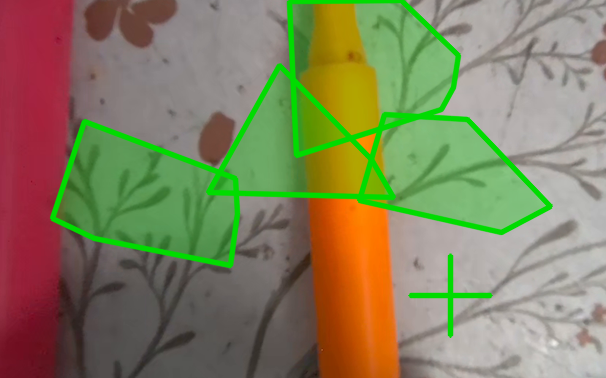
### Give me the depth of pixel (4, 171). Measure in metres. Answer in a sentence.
I'd say 0.086 meters.

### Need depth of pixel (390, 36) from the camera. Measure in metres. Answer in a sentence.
It's roughly 0.101 meters from the lens.

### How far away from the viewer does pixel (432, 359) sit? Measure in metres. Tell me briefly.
Estimated at 0.104 meters.

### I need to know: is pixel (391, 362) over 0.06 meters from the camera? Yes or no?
yes

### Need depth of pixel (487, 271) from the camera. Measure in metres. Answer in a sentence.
That's 0.103 meters.

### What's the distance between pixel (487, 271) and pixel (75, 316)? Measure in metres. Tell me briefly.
Roughly 0.083 meters.

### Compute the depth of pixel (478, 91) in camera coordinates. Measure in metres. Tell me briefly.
About 0.102 meters.

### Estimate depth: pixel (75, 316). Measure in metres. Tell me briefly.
Roughly 0.100 meters.

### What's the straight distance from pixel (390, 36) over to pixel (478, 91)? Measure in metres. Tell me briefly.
About 0.022 meters.

